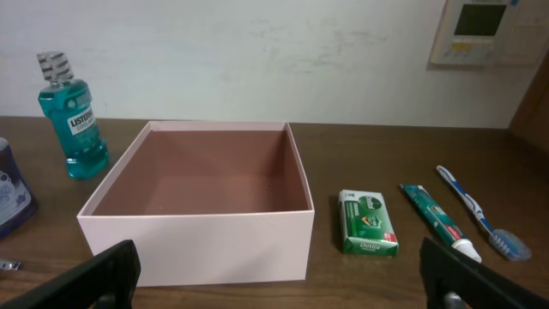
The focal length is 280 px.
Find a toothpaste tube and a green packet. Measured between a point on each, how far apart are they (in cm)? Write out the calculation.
Toothpaste tube: at (436, 221), depth ≈ 33.7 cm
Green packet: at (369, 225), depth ≈ 31.2 cm
Gap in the image plane ≈ 9.1 cm
Depth gap = 33.7 − 31.2 = 2.5 cm
Total distance = √(gap in the image plane² + depth gap²) = √(9.1² + 2.5²) = 9.4 cm
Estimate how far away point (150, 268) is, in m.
0.256
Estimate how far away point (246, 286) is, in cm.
27.2
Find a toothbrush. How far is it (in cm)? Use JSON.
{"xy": [474, 213], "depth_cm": 36.3}
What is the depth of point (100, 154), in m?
0.436
